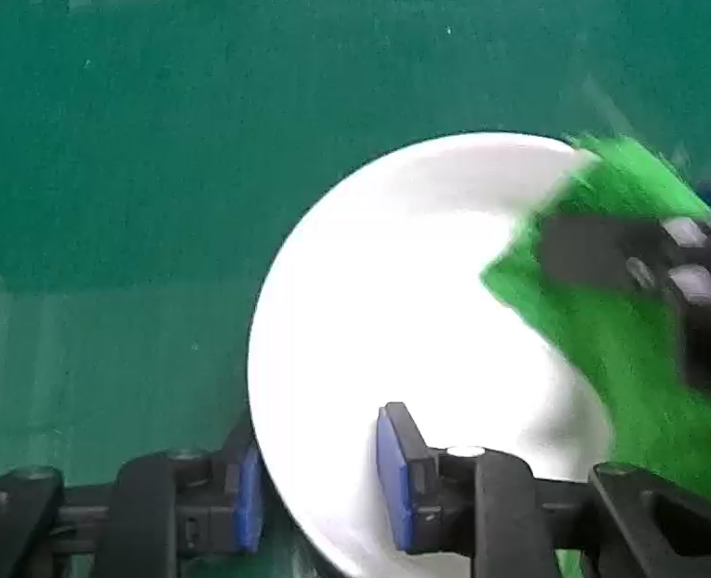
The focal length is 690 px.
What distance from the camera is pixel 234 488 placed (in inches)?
4.41

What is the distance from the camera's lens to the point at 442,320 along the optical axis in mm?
164

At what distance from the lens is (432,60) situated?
0.856 feet

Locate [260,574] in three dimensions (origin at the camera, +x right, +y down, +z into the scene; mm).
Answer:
(-24, 74, 167)

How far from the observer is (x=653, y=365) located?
14.9cm

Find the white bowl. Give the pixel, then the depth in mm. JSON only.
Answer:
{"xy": [393, 304], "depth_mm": 158}

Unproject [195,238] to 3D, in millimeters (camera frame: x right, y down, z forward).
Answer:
(-52, -16, 220)

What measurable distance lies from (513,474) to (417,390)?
2.28 inches

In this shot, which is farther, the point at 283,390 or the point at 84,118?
the point at 84,118

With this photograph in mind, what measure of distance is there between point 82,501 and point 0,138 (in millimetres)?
200

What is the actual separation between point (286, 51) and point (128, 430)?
158mm

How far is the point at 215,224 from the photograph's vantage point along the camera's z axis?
0.731 ft

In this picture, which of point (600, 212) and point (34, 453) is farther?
point (34, 453)

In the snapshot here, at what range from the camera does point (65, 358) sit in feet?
0.653

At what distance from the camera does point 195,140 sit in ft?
0.787

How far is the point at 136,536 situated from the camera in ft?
0.256

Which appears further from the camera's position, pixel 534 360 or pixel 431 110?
pixel 431 110

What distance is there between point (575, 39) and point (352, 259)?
17.9 cm
